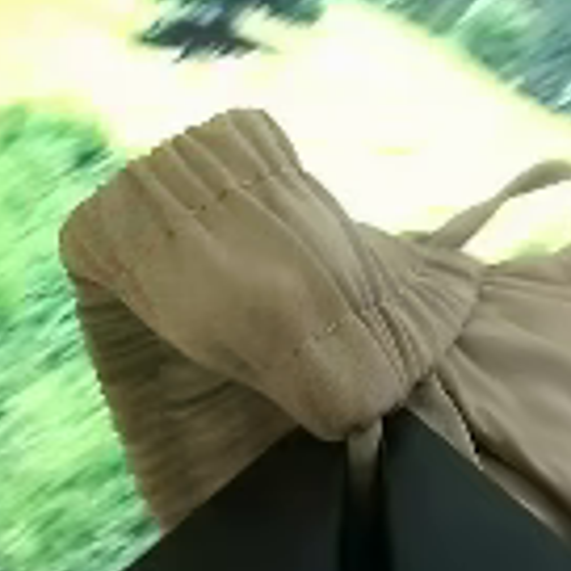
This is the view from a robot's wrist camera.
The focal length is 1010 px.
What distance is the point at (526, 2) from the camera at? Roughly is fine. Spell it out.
forty-one centimetres
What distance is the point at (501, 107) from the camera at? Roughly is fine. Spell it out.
forty-one centimetres
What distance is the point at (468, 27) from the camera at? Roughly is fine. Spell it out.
forty-one centimetres
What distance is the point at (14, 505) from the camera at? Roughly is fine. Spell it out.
thirty-nine centimetres
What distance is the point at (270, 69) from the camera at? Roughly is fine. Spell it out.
forty-one centimetres
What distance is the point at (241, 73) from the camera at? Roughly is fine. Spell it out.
forty-one centimetres
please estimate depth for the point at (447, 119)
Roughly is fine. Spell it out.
forty-one centimetres
